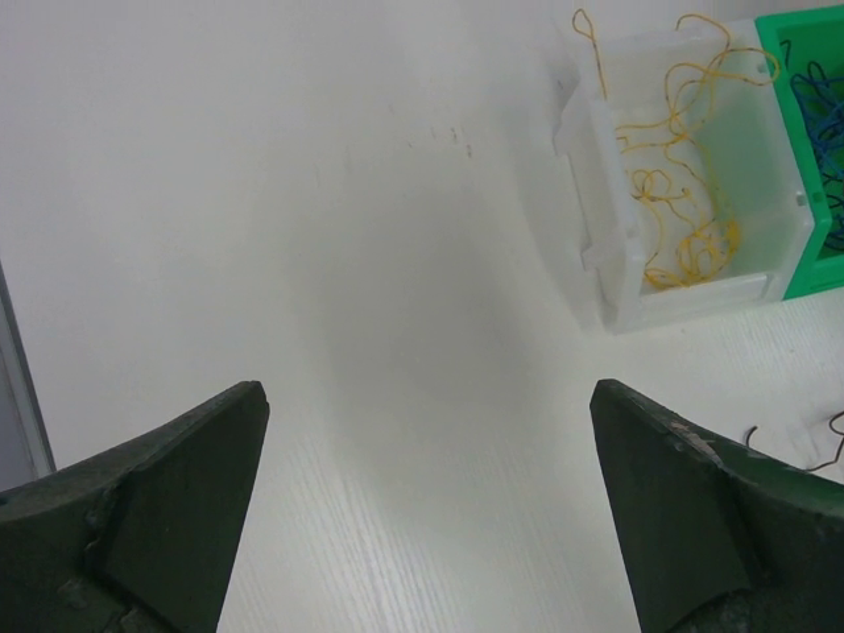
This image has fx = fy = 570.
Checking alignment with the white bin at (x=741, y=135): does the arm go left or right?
Right.
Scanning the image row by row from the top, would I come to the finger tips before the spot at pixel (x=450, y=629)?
Yes.
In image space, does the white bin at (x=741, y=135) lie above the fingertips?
Yes.
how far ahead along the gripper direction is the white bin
25.1 cm.
